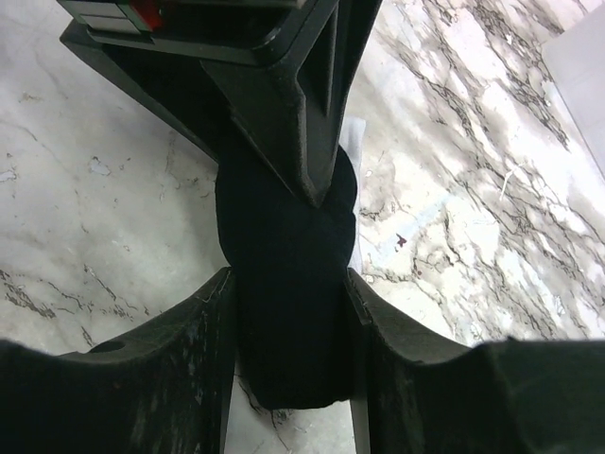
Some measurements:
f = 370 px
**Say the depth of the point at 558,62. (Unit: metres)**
0.274 m

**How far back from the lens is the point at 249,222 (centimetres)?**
13.2 cm

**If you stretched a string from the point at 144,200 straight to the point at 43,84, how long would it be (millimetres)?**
61 mm

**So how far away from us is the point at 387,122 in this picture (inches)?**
8.2 in

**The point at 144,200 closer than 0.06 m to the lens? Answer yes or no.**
no

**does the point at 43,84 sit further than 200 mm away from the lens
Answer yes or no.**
no

